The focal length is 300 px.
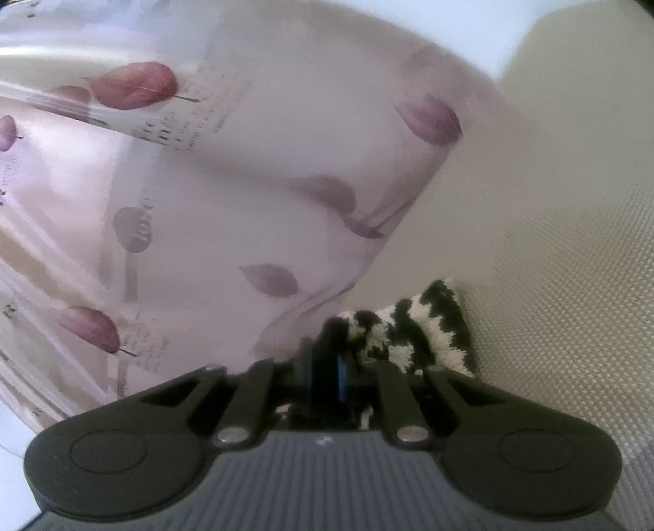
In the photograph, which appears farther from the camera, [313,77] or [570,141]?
[313,77]

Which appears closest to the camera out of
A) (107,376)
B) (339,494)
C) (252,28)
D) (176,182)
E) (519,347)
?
(339,494)

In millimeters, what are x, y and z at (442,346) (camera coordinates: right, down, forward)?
(73, 48, 170)

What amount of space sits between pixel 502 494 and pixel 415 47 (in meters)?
0.376

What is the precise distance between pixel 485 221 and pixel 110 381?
0.798 meters

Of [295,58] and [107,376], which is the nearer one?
[295,58]

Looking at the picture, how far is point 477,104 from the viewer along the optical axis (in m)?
0.292

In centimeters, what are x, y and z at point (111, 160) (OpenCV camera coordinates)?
(-29.0, -14.8, 32.3)

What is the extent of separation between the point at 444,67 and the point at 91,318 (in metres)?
0.653

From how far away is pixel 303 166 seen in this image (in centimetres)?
32.6

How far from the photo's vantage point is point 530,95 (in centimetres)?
20.2

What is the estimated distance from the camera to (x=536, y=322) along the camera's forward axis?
12.6 cm

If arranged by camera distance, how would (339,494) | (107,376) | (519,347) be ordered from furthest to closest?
1. (107,376)
2. (519,347)
3. (339,494)

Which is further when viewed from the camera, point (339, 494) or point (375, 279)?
point (375, 279)

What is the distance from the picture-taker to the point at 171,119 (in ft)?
0.929

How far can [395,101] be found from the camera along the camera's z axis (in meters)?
0.297

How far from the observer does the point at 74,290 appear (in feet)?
1.318

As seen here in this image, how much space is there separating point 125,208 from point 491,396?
0.468 m

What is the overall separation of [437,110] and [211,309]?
422 mm

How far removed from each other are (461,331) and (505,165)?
0.150 metres

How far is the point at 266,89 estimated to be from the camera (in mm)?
285

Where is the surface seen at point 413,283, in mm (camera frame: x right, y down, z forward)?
(85, 14, 276)

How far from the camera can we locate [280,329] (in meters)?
0.467
